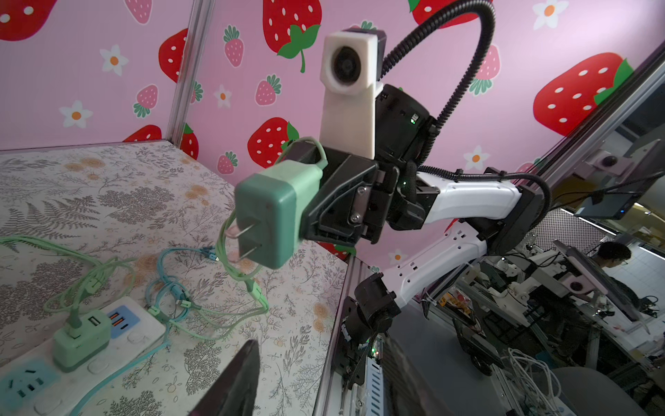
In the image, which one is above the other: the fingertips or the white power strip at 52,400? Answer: The fingertips.
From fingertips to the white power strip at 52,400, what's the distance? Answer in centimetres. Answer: 32.0 cm.
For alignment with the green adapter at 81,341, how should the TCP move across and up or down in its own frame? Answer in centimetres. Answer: 24.5 cm to the left and 12.4 cm down.
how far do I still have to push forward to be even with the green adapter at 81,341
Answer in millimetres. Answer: 101 mm.
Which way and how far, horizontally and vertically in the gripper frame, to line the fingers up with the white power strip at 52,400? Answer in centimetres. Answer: 26.5 cm to the left and 16.5 cm down.
